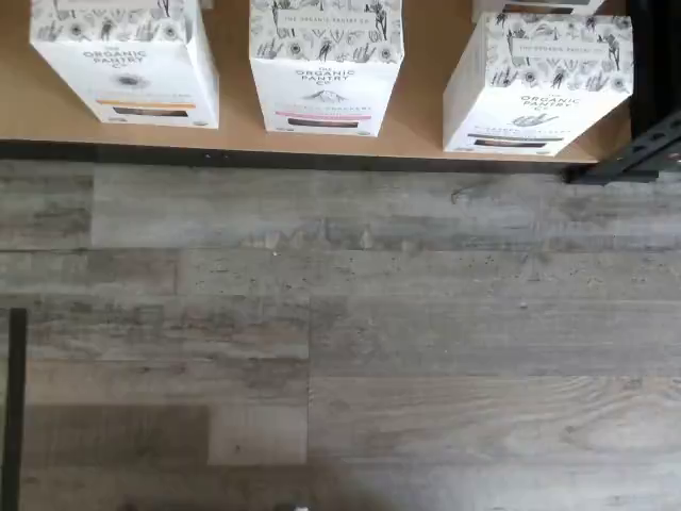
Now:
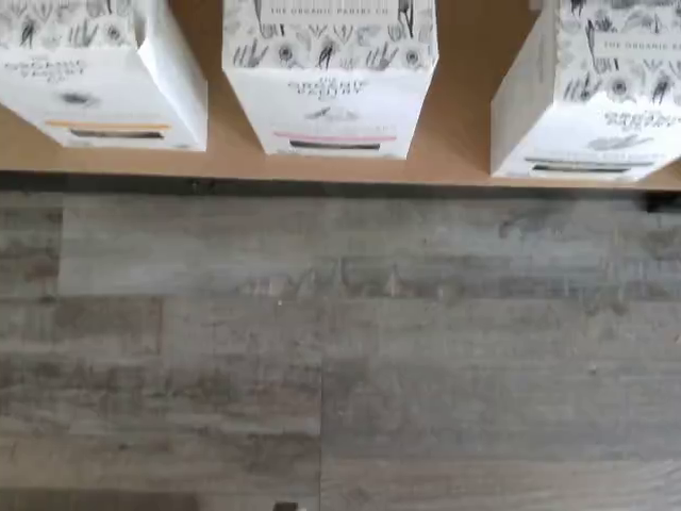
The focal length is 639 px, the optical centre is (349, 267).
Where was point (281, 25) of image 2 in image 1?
[292, 28]
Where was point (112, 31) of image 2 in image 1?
[169, 30]
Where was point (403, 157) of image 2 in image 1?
[375, 134]
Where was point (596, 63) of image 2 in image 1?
[514, 60]
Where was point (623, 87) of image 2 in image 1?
[532, 77]
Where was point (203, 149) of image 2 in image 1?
[216, 127]
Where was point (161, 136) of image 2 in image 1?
[186, 115]
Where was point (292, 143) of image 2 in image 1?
[289, 121]
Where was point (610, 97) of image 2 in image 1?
[524, 84]
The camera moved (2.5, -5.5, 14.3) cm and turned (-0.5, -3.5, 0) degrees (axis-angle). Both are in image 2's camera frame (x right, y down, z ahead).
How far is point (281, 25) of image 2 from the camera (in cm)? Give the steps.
In image 1: (292, 28)
Lens distortion: small
Corrected for the turn = (292, 28) rotated by (0.5, 3.5, 0) degrees = (331, 22)
Parallax in x = 331 − 281 = 50 px
Pixels from centre = 331 − 349 = -18 px
Depth = (focal length × move right − pixels from centre × move ahead) / parallax = (639 × 2.5 − (-18) × 14.3) / 50 = (1597.5 − (-257.4)) / 50 = 1854.9 / 50 = 37.1 cm
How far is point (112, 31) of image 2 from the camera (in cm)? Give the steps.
In image 1: (169, 30)
Lens distortion: small
Corrected for the turn = (169, 30) rotated by (0.5, 3.5, 0) degrees = (210, 27)
Parallax in x = 210 − 112 = 98 px
Pixels from centre = 210 − 349 = -139 px
Depth = (focal length × move right − pixels from centre × move ahead) / parallax = (639 × 2.5 − (-139) × 14.3) / 98 = (1597.5 − (-1987.7)) / 98 = 3585.2 / 98 = 36.6 cm
